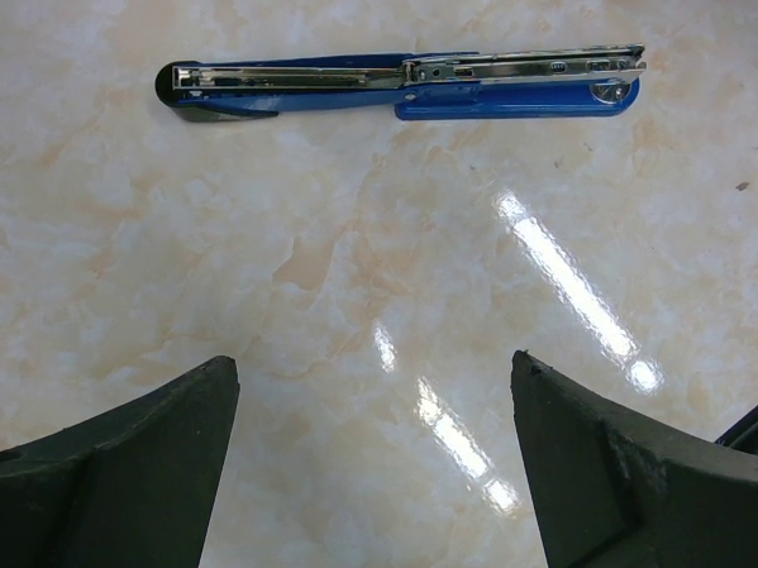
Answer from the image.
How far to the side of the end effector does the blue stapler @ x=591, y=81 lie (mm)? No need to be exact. 130 right
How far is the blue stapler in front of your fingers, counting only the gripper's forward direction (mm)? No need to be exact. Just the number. 209
